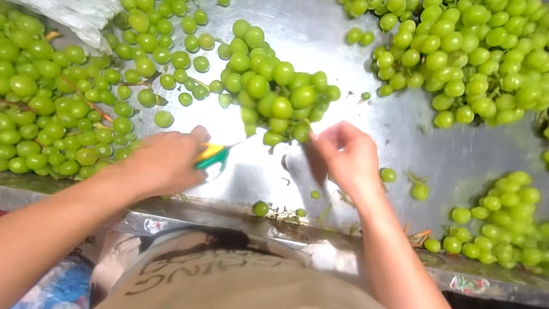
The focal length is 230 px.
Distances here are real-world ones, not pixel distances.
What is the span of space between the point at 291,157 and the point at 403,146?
22.3 centimetres

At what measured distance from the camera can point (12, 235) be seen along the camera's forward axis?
195mm

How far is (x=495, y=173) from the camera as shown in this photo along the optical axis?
46.2 cm

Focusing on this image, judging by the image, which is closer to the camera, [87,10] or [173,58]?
[87,10]

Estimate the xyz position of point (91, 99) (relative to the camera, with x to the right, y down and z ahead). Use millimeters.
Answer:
(-281, -84, 360)

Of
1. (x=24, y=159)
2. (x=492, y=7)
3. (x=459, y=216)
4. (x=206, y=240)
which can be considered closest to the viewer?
(x=206, y=240)

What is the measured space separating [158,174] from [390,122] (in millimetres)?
408

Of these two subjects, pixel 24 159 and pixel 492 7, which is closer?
pixel 24 159

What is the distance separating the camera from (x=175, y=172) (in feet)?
0.905

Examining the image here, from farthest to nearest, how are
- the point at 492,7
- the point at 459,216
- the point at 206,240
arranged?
the point at 459,216
the point at 492,7
the point at 206,240

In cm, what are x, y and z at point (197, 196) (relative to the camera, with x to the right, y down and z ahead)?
(-13.1, 7.2, 40.0)

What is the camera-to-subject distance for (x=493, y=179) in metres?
0.460

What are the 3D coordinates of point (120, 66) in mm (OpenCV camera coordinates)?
(-249, -141, 379)

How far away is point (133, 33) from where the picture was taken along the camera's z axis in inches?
14.34

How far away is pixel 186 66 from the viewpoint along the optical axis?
0.383m

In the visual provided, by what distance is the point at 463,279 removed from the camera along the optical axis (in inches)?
14.60

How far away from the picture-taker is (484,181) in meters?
0.462

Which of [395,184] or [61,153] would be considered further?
[395,184]

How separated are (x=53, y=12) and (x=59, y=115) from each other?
0.146 m

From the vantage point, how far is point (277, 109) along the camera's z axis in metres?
0.298

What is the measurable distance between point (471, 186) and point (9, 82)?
0.784 m

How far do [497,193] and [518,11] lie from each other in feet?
1.010

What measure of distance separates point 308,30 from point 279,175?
0.261 m
